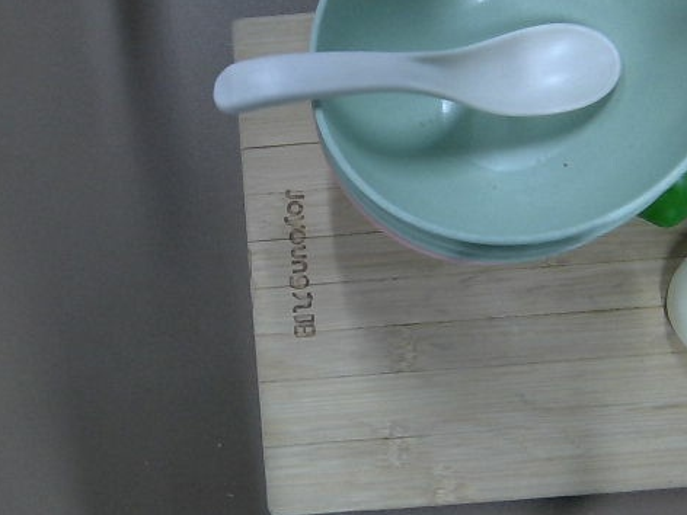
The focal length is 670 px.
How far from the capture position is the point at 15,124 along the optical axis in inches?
13.09

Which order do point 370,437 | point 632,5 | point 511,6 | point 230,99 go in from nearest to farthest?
point 230,99
point 632,5
point 511,6
point 370,437

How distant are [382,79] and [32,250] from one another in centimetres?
20.3

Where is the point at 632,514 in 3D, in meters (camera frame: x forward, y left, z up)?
(0.325, -0.138, -0.123)

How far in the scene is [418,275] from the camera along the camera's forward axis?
1.048ft

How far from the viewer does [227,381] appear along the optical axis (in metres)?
0.327

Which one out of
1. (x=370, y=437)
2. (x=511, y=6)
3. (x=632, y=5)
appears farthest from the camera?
(x=370, y=437)

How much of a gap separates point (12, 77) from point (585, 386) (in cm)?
31.8

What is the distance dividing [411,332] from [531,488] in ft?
0.303

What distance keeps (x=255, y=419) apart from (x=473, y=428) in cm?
10.5

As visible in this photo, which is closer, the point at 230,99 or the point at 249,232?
the point at 230,99

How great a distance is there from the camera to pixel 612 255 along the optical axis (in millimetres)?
322

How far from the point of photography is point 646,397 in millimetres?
320

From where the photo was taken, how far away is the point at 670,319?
31.7 cm

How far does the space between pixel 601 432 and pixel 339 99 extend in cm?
20.1

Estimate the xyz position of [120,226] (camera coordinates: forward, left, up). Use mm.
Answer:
(330, 111, 16)

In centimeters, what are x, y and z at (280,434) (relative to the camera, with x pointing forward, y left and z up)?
(31.7, 3.0, -8.4)

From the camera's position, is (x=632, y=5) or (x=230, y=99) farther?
(x=632, y=5)

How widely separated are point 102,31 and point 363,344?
20.2 centimetres

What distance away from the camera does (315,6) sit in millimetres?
336

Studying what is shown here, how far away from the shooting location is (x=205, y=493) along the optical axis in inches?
12.77

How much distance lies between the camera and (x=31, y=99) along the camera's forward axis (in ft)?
1.093

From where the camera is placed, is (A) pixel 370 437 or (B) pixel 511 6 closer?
(B) pixel 511 6
